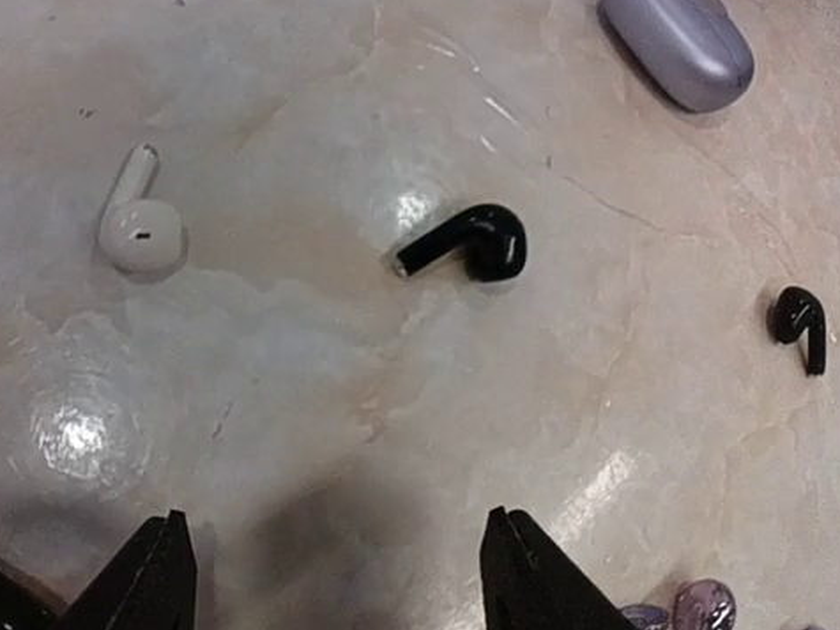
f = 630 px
the white earbud horizontal side vs hand	Left
TCP to the white earbud along tool axis	5.1 cm
